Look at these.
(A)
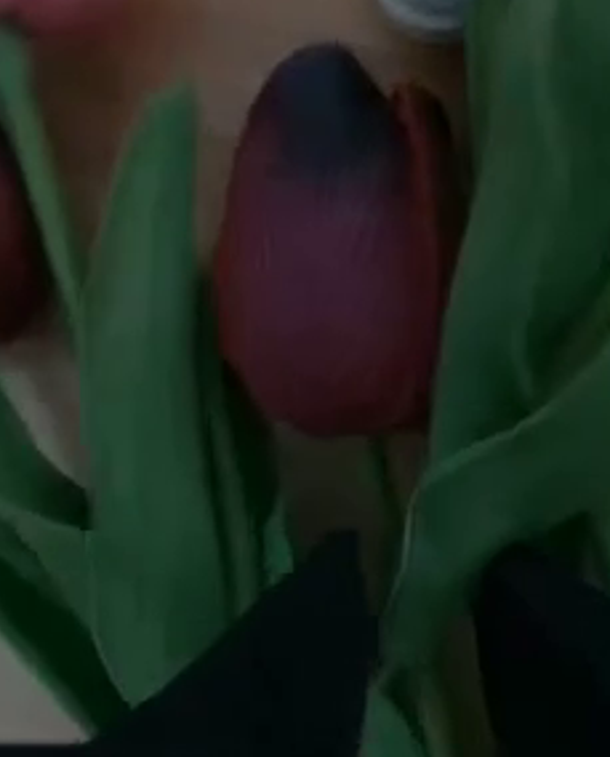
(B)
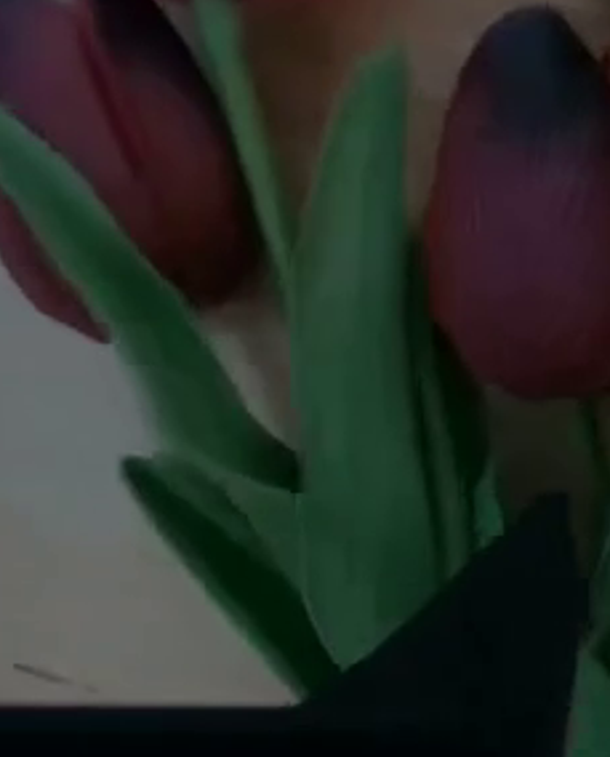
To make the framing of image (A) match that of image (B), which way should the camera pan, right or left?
left

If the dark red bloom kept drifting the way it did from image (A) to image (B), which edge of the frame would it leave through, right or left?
right

